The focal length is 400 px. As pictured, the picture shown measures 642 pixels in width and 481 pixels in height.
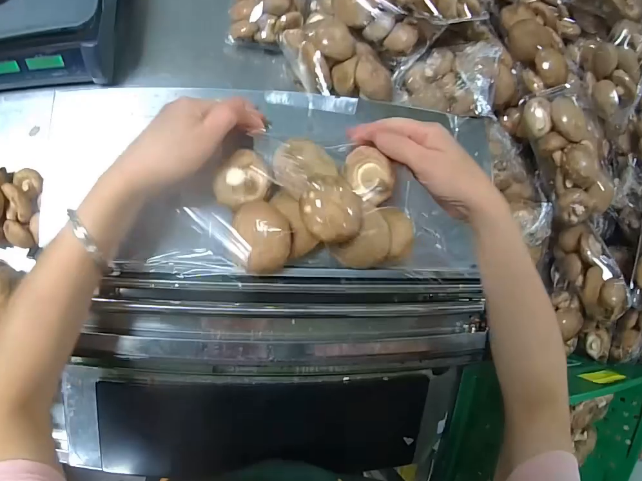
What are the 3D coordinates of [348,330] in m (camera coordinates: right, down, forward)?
(0.030, 0.090, 0.397)

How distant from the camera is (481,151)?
444mm

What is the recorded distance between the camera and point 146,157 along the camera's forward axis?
263 millimetres

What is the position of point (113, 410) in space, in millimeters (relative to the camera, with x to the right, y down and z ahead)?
(-219, 194, 367)

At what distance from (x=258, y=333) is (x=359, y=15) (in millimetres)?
427

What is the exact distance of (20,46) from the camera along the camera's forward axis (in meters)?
0.375

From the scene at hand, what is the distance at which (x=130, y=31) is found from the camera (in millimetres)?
509

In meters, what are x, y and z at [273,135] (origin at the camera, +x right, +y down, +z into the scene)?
(-0.044, -0.103, 0.380)

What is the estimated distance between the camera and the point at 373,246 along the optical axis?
0.347m

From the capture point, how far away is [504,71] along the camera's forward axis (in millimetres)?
487

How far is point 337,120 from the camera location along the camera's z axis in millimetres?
397

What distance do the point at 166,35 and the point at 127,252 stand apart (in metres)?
0.399

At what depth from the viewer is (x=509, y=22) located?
1.669 ft

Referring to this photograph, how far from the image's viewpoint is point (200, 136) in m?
0.278
